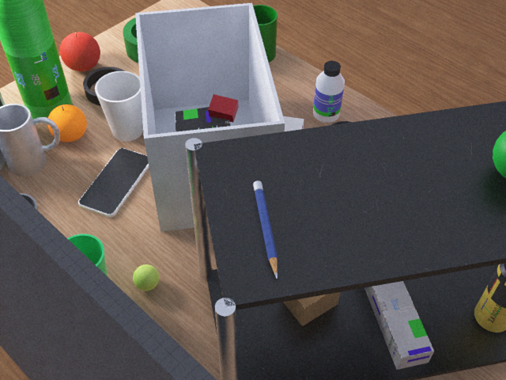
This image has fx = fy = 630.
From the viewpoint of this photo, the box near (400, 324) is 889 mm away.
Seen from the camera, the pencil near (266, 226) lies at a depth of 680 mm.
Looking through the camera, the cup near (124, 111) is about 1113 mm away.
